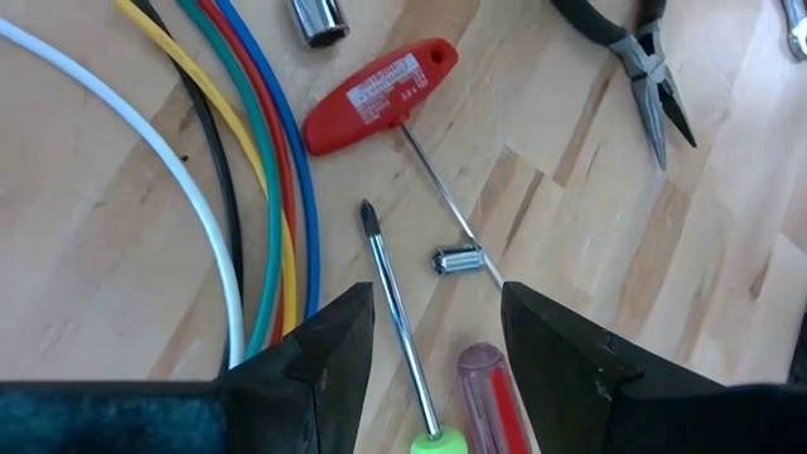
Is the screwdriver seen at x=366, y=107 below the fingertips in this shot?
No.
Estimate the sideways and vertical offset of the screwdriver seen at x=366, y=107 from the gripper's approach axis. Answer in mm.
26 mm left / 46 mm up.
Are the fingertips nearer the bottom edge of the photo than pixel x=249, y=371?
No.
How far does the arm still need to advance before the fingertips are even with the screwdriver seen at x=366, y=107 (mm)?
71 mm.
